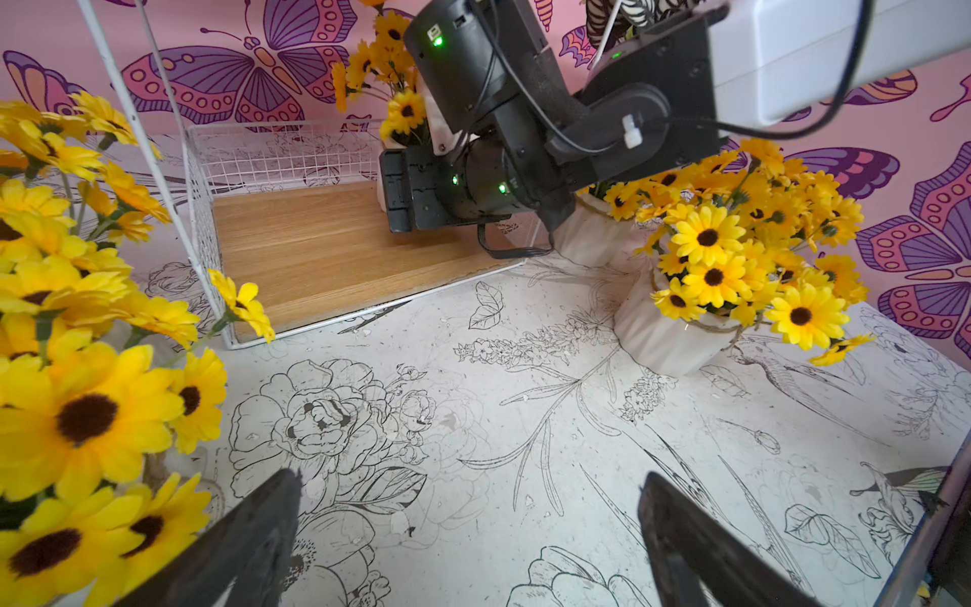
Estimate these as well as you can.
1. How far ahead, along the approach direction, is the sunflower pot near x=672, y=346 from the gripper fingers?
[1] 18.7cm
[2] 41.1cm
1
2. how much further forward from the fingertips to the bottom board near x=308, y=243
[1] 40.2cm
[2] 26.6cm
2
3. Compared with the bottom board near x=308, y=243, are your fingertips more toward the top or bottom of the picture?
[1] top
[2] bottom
2
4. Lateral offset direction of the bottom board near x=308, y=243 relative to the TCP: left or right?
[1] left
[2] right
1
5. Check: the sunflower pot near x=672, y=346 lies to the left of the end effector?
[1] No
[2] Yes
1
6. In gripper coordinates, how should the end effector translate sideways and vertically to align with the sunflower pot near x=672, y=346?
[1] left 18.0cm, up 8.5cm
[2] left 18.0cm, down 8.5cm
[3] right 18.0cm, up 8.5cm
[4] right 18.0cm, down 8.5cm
4
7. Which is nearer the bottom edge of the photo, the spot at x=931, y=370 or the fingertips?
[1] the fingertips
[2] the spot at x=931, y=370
1
